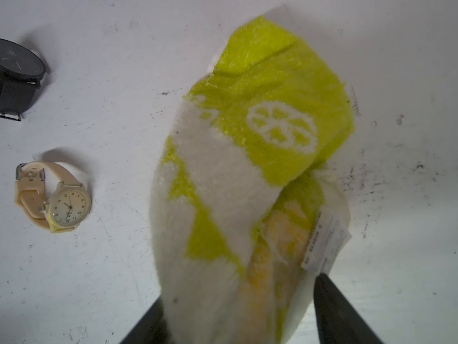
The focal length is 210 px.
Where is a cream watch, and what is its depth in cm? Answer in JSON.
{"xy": [58, 215], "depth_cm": 17.1}
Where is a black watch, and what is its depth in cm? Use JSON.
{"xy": [12, 70], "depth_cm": 17.9}
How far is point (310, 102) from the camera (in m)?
0.104
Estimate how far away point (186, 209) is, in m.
0.063
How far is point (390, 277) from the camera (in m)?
0.152
